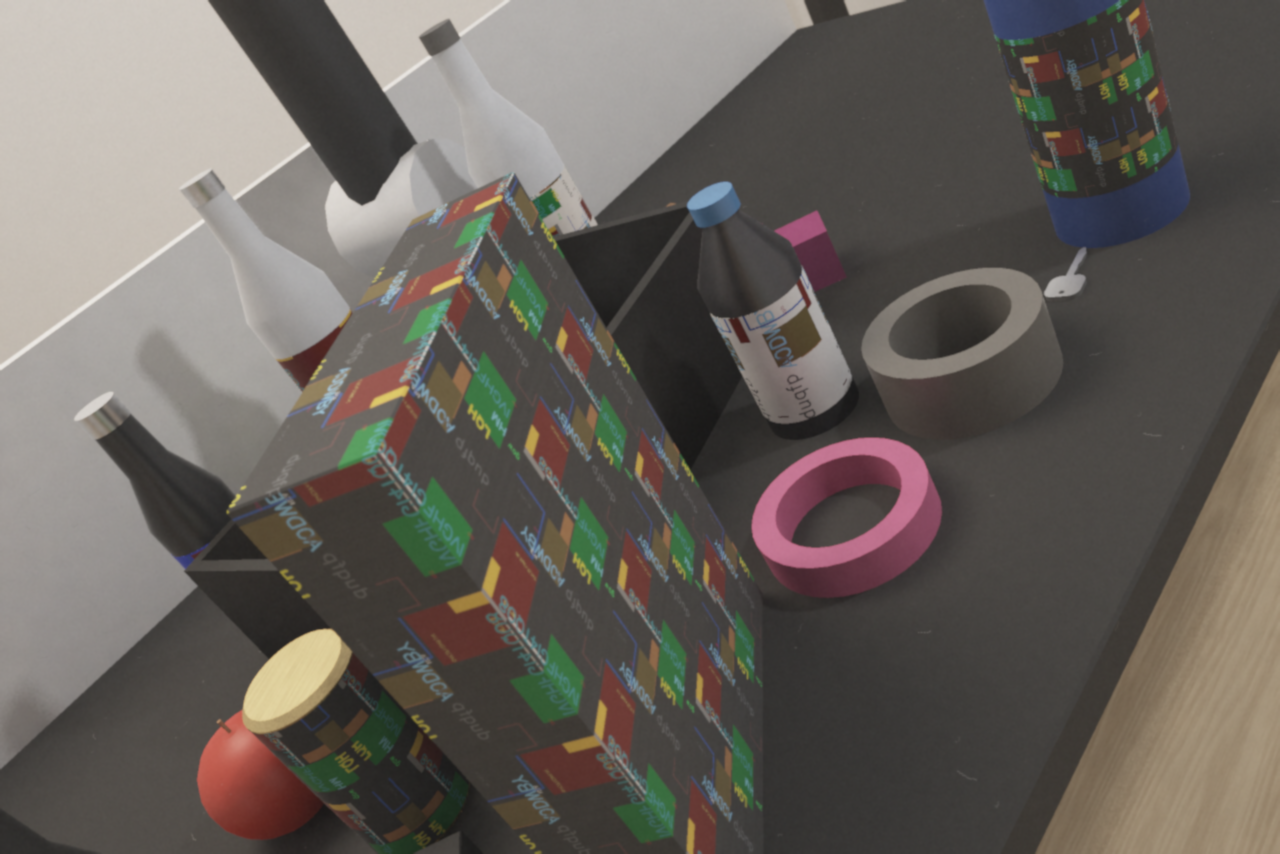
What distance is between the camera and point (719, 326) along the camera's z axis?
0.678 meters

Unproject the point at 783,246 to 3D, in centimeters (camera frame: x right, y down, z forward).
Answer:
(8.9, -11.2, 65.3)

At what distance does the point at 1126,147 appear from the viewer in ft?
2.196

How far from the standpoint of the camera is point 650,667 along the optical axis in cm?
42.6

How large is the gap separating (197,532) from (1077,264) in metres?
0.631

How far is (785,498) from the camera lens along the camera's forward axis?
63.0 centimetres

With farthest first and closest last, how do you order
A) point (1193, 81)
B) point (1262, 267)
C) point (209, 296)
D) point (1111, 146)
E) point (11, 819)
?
1. point (209, 296)
2. point (1193, 81)
3. point (1111, 146)
4. point (1262, 267)
5. point (11, 819)

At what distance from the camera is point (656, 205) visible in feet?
3.906

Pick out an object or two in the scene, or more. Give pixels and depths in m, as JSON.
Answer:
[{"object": "bottle", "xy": [770, 319], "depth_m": 0.654}]

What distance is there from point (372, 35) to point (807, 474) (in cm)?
290.4

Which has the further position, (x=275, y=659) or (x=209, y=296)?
(x=209, y=296)

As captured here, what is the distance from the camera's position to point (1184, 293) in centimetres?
63.8

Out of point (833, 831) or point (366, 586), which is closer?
point (366, 586)

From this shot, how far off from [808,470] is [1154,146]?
309mm

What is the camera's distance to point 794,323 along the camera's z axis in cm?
66.0

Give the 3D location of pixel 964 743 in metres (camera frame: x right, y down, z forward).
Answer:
(0.144, 0.141, 0.468)

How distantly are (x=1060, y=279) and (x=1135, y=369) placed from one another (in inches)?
4.63

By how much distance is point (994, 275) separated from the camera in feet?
2.167
